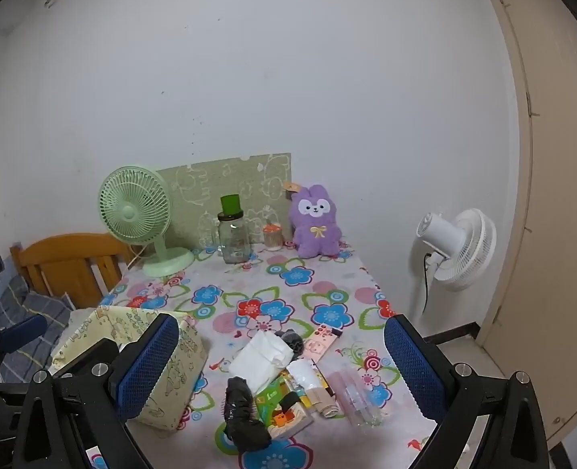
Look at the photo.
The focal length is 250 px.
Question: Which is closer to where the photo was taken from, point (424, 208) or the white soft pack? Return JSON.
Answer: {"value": "white soft pack"}

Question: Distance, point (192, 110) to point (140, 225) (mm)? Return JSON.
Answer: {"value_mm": 385}

